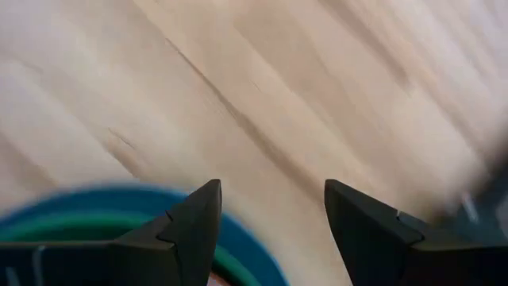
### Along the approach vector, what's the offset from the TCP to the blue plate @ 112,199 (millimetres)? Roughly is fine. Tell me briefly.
Close to 66 mm.

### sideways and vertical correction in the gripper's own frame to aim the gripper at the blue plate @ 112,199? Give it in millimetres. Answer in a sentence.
The gripper should go 114 mm to the left and 49 mm down.

